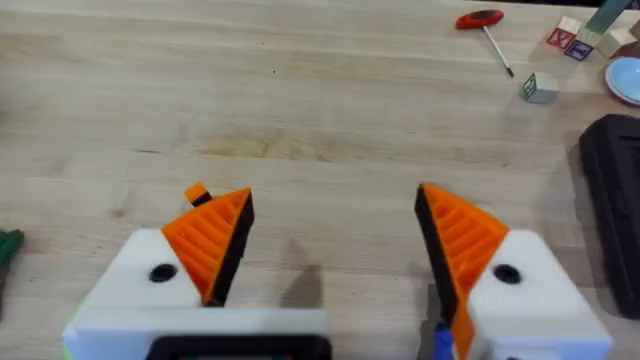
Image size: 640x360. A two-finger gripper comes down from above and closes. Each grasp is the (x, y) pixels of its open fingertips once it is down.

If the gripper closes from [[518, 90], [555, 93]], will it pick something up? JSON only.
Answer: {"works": true}

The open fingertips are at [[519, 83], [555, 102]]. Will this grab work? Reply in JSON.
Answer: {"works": true}

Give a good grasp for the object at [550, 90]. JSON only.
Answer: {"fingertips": [[511, 96], [561, 88]]}

